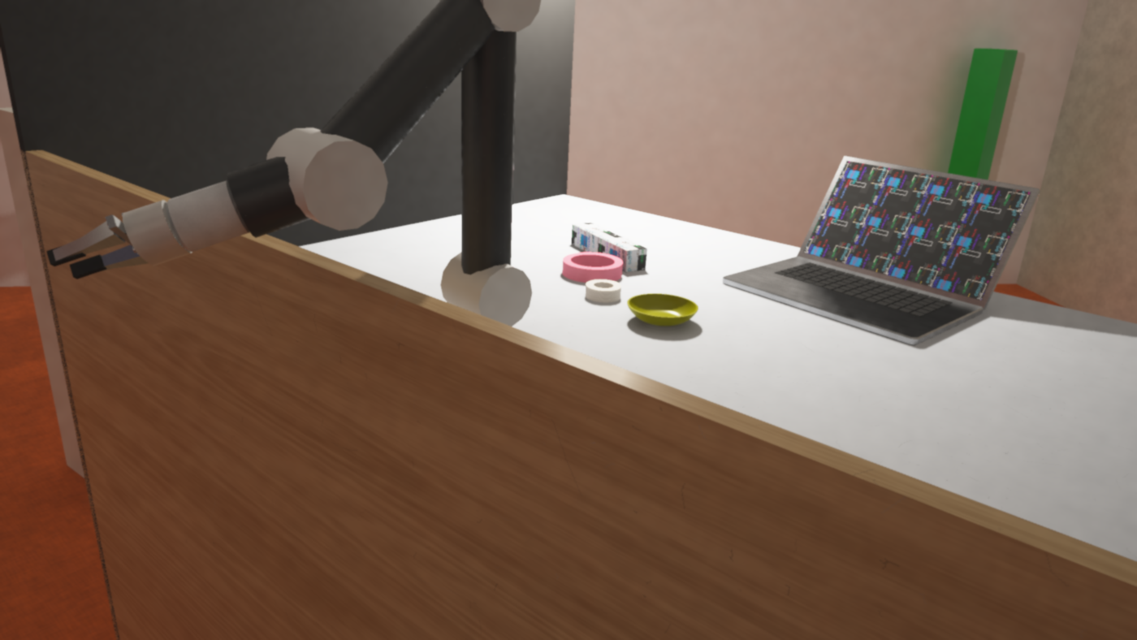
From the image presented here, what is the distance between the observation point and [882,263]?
4.590 ft

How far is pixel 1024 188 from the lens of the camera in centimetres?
129.5

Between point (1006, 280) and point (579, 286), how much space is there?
13.151 ft

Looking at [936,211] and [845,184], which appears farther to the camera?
[845,184]

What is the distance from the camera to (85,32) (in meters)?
1.115

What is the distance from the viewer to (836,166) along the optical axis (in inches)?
161.70

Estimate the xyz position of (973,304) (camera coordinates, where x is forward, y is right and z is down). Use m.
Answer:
(1.283, 0.648, -0.025)

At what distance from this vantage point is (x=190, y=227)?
2.047 feet

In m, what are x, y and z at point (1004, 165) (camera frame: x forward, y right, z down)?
(4.239, 2.306, -0.819)

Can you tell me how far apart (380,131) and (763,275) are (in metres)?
0.868

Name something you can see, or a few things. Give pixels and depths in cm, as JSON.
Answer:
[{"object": "laptop", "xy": [899, 250], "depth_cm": 138.8}]

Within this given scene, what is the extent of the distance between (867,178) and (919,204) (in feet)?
0.379

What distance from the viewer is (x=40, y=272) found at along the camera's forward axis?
208.7 cm

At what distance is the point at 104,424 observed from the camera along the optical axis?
3.809 ft

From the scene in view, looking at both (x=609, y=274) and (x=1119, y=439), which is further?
(x=609, y=274)

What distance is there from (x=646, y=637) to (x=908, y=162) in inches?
163.27

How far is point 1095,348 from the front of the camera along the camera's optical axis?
115.5cm

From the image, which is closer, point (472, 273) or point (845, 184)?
point (472, 273)
